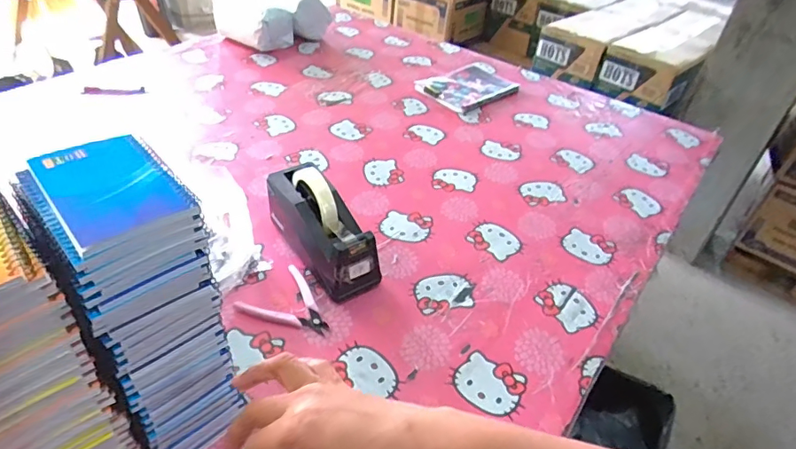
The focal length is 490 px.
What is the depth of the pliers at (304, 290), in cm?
64.6
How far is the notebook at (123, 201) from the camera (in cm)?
38.0
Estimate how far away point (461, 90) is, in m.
1.200
